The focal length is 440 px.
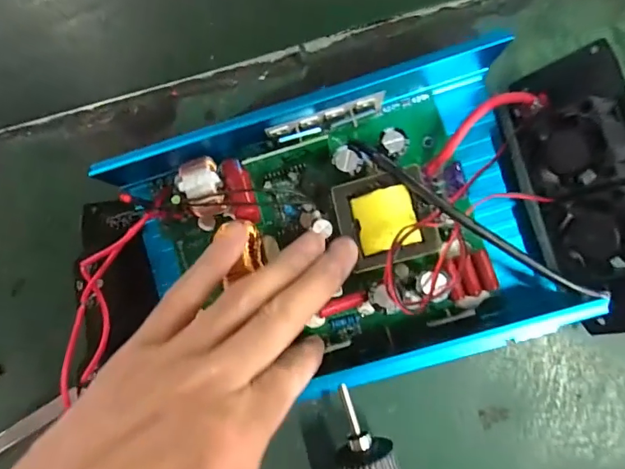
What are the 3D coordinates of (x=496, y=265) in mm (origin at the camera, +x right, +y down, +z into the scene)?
(100, 17, 246)

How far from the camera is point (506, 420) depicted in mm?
251

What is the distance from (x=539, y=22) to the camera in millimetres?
262

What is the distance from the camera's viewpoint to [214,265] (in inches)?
7.52

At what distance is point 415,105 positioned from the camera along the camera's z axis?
248 mm

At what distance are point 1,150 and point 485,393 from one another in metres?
0.329

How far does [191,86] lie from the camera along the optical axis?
27.8cm

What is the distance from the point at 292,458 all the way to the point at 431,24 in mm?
269

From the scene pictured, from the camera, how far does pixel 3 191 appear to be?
27.2 cm

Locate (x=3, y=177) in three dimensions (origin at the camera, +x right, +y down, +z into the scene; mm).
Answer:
(-198, -36, 272)

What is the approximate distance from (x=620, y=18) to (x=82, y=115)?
326 mm

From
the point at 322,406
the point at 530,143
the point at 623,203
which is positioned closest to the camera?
the point at 623,203

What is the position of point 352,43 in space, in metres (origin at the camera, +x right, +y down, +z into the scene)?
(0.024, -0.116, 0.270)

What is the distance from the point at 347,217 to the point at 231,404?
0.347 feet

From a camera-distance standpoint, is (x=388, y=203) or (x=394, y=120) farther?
(x=394, y=120)

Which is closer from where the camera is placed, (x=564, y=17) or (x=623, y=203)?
(x=623, y=203)

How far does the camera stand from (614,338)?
0.251m

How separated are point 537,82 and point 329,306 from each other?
160mm

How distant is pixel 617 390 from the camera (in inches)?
9.87

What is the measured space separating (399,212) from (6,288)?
24.8 centimetres

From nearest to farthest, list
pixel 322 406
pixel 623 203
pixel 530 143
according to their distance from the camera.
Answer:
pixel 623 203, pixel 530 143, pixel 322 406

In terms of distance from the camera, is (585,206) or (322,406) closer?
(585,206)

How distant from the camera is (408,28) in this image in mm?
269
